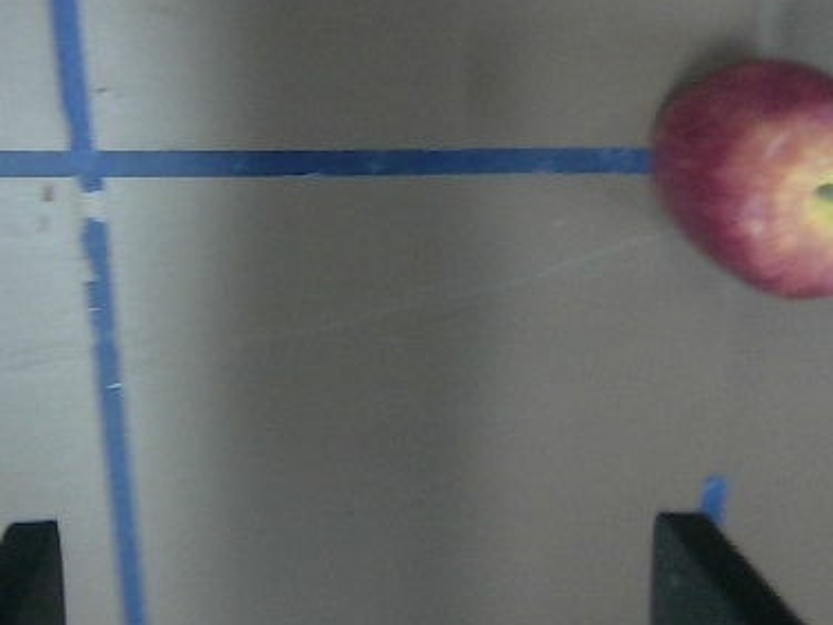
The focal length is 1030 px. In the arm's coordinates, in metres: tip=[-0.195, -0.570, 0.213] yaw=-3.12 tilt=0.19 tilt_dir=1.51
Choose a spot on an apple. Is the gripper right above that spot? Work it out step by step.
Apple: at (794, 180)
Going straight down, the gripper lands at: (318, 152)
Error right in the picture: about 0.140 m
Error up in the picture: about 0.005 m (as if seen from straight overhead; perspective puts the point's pixel below the landing spot)
Picture right, in the arm's axes = (cos(yaw), sin(yaw)) = (cos(-3.12), sin(-3.12)) = (-1.000, -0.022)
Picture up, in the arm's axes = (-sin(yaw), cos(yaw)) = (0.022, -1.000)
Move = error right * picture right + error up * picture up = 0.140 * (-1.000, -0.022) + 0.005 * (0.022, -1.000) = (-0.140, -0.008) m
Goal = tip + move = (-0.195, -0.570) + (-0.140, -0.008) = (-0.335, -0.578) m
Length of the move = sqrt((-0.140)^2 + (-0.008)^2) = 0.140 m
Lined up (within 0.02 m)? 0.140 >= 0.02, so no
